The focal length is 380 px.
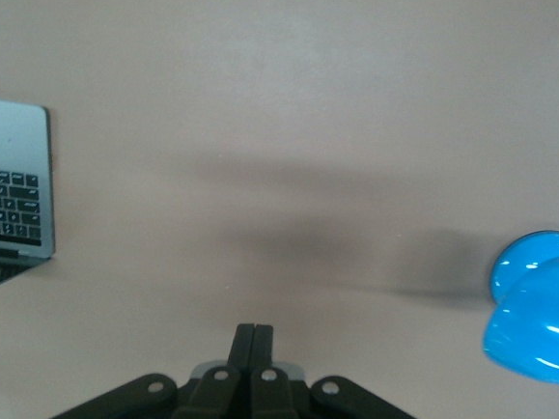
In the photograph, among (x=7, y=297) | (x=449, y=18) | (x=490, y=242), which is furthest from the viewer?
(x=7, y=297)

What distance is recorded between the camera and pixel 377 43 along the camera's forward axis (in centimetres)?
45.2

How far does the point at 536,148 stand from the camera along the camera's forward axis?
1.578 ft

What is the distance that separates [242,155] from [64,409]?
0.526m

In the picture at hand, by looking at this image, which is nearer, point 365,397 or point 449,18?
point 365,397

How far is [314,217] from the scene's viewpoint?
0.515 metres

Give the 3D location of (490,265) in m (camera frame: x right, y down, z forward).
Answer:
(0.302, 0.079, 0.528)

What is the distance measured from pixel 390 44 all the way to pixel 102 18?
0.351 meters

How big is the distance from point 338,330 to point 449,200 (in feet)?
0.816

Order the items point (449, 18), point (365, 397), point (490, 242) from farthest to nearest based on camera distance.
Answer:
point (490, 242) > point (449, 18) > point (365, 397)

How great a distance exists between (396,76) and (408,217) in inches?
7.32

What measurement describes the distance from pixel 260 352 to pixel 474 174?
45.7 cm

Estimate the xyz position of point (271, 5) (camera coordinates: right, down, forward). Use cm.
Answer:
(-0.9, -24.3, 44.4)

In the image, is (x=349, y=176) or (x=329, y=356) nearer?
(x=349, y=176)

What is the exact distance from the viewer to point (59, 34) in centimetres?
45.8

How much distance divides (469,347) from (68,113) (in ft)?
2.177

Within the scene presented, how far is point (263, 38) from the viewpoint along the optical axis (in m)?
0.454

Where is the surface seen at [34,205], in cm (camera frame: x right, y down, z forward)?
(-33.6, -0.6, 51.0)

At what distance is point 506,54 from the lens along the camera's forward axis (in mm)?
451

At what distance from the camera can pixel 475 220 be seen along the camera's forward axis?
0.510m

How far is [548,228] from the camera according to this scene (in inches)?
20.10

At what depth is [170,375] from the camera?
23.32 inches
